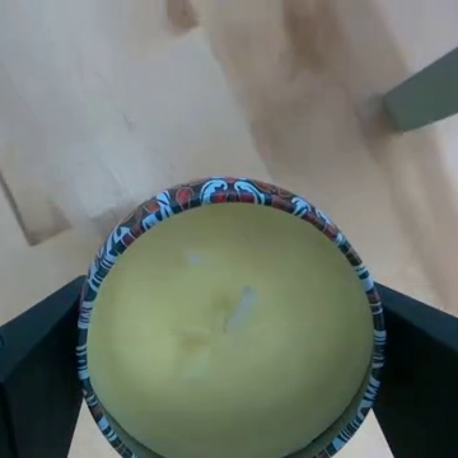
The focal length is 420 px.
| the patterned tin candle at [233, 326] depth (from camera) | 8.8 centimeters |
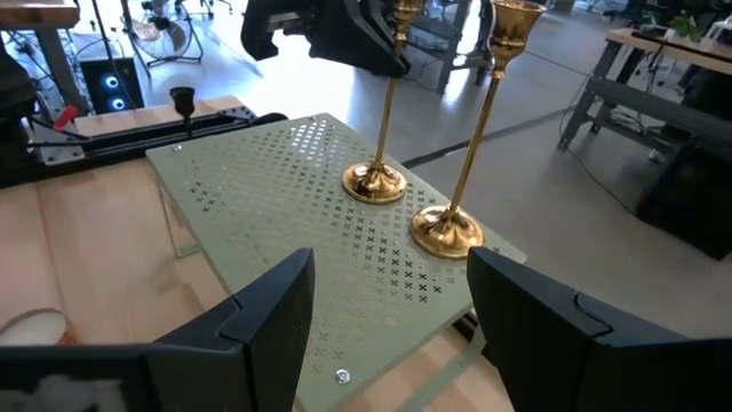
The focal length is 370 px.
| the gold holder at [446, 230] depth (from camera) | 32.6 centimeters |
